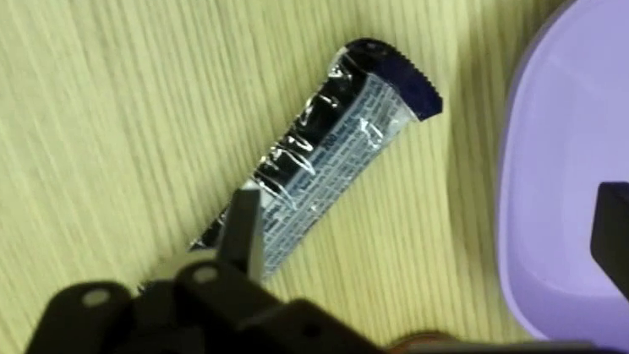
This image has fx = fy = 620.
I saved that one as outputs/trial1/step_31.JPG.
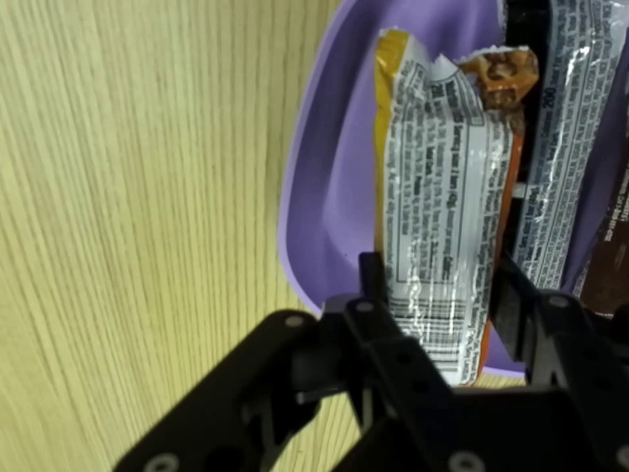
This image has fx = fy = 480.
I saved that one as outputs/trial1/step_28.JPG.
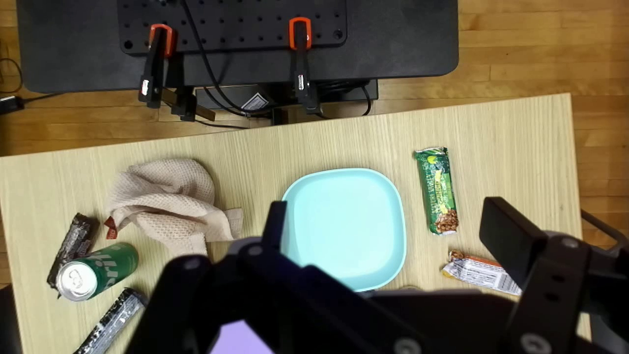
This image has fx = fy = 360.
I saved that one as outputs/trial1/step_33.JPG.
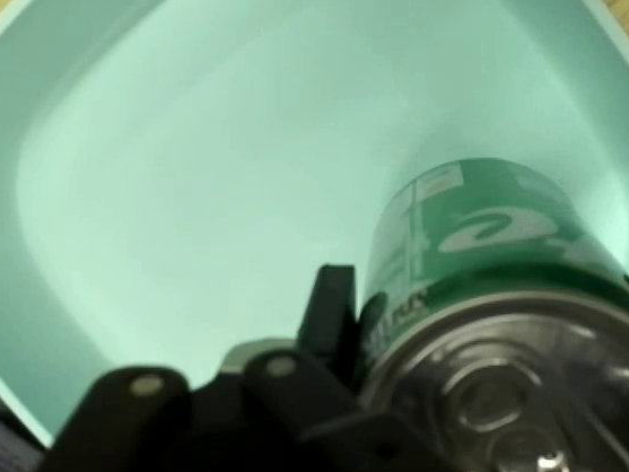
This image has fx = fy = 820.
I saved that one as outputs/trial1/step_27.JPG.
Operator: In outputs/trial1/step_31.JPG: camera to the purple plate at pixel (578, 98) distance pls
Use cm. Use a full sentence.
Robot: Seen from the camera, the purple plate at pixel (578, 98) lies at a depth of 26.3 centimeters.
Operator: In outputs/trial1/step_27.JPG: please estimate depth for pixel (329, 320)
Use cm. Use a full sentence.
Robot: Pixel (329, 320) sits 14.4 centimeters from the camera.
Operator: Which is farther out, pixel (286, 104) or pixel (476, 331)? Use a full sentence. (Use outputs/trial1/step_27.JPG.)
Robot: Comparing pixel (286, 104) with pixel (476, 331), the object at greater depth is pixel (286, 104).
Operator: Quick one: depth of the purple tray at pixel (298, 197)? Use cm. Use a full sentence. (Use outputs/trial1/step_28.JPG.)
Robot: Relative to the camera, the purple tray at pixel (298, 197) sits at a depth of 18.9 centimeters.
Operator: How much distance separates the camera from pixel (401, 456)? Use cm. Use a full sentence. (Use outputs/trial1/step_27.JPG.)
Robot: Pixel (401, 456) appears at a camera distance of 9.0 centimeters.
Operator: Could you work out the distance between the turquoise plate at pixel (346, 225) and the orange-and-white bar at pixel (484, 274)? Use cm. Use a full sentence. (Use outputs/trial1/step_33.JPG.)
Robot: The straight-line distance between the turquoise plate at pixel (346, 225) and the orange-and-white bar at pixel (484, 274) is 21.6 centimeters.
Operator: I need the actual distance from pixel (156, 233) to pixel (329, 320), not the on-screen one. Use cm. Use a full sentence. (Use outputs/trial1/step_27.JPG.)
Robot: As the crow flies, pixel (156, 233) to pixel (329, 320) is 11.1 centimeters.
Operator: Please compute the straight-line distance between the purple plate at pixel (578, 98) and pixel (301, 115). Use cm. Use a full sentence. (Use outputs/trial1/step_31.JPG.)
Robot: The straight-line distance between the purple plate at pixel (578, 98) and pixel (301, 115) is 12.0 centimeters.
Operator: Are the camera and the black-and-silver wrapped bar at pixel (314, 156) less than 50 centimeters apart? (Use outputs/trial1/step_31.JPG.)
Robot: Yes
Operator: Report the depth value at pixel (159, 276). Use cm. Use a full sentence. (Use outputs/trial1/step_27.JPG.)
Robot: The depth of pixel (159, 276) is 24.7 centimeters.
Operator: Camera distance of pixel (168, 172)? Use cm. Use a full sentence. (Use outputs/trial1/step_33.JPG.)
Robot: The distance between the camera and pixel (168, 172) comes out to 53.7 centimeters.
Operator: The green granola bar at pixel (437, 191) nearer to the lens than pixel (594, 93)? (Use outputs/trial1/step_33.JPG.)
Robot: Yes
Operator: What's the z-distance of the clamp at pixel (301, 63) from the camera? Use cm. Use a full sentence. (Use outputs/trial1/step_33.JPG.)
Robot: From the lens, the clamp at pixel (301, 63) is about 47.3 centimeters away.
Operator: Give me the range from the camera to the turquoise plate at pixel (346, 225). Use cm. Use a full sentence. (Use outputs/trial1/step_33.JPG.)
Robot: Along the camera's viewing axis, the turquoise plate at pixel (346, 225) is 56.0 centimeters out.
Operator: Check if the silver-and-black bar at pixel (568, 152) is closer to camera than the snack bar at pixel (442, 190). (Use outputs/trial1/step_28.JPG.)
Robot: No
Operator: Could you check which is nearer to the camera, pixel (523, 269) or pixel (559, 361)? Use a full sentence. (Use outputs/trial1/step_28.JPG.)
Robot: Between pixel (523, 269) and pixel (559, 361), the one more in the foreground is pixel (559, 361).
